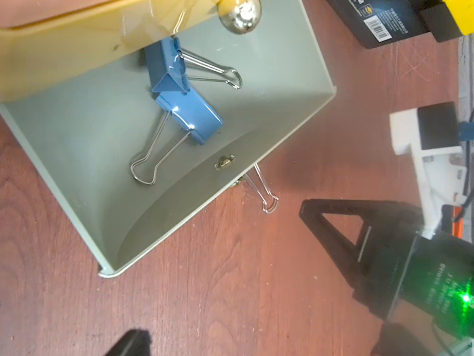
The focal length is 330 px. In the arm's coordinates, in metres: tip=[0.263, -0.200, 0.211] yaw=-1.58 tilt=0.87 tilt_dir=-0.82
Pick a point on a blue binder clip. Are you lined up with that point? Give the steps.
Blue binder clip: pixel (199, 119)
Going straight down, the gripper lands at: (96, 241)
Offset right in the image ~ 0.066 m
Offset up in the image ~ 0.091 m
Image right, in the arm's axes = (cos(yaw), sin(yaw)) = (cos(-1.58), sin(-1.58)) = (-0.009, -1.000)
Image up, in the arm's axes = (-sin(yaw), cos(yaw)) = (1.000, -0.009)
Move = offset right * image right + offset up * image up = 0.066 * (-0.009, -1.000) + 0.091 * (1.000, -0.009) = (0.090, -0.067) m
Target = tip + move = (0.263, -0.200) + (0.090, -0.067) = (0.353, -0.267) m
Distance to move = sqrt(0.090**2 + (-0.067)**2) = 0.112 m
Lined up (within 0.02 m)? 0.112 >= 0.02, so no
